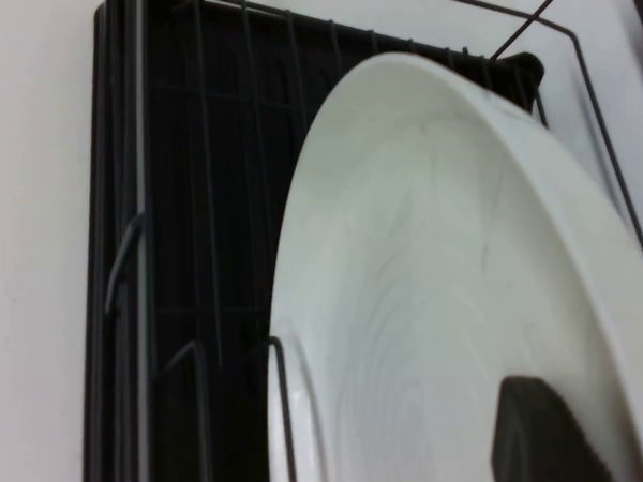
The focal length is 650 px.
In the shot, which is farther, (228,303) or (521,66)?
(521,66)

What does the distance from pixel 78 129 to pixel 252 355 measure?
0.15 metres

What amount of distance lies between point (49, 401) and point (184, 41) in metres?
0.21

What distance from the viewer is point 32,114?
33.5 centimetres

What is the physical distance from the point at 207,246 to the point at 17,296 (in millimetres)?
89

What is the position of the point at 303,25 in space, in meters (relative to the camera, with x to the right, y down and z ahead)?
(-0.011, -0.135, 0.410)

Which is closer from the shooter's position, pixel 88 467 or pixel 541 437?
pixel 541 437

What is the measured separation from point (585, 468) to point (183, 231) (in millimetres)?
267

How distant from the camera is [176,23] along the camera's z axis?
1.229ft

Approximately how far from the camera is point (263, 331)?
1.062ft

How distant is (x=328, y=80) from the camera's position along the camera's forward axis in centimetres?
40.6

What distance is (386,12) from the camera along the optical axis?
0.46 meters

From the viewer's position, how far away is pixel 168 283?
314 mm

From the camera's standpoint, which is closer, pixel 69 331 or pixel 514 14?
pixel 69 331

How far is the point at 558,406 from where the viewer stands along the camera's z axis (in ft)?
0.33

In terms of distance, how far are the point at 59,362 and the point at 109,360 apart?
0.03 metres

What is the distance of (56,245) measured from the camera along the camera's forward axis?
0.32m

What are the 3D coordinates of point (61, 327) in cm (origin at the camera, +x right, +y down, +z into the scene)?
(-12.0, 4.0, 30.2)

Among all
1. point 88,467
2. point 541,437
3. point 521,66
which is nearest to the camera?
point 541,437

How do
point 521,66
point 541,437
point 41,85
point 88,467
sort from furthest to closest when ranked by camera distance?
1. point 521,66
2. point 41,85
3. point 88,467
4. point 541,437

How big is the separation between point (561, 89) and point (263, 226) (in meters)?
0.26

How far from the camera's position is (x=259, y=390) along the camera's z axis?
1.013ft

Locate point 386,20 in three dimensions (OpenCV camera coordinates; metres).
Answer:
(0.045, -0.152, 0.452)
